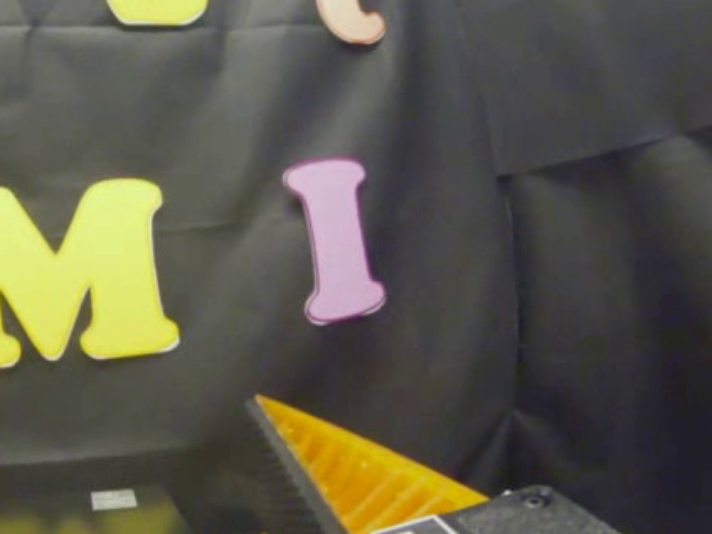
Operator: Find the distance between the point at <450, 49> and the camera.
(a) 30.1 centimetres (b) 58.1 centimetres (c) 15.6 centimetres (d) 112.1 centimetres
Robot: d
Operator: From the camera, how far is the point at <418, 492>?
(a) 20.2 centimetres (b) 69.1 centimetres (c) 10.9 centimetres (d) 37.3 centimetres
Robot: c
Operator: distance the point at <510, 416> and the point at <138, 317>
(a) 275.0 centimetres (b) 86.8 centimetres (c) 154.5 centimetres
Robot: b
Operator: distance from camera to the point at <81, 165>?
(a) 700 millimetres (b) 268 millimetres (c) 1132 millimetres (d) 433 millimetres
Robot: a
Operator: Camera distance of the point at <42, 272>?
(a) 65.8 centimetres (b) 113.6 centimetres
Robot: a
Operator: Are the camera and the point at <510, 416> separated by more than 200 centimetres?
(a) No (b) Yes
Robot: a
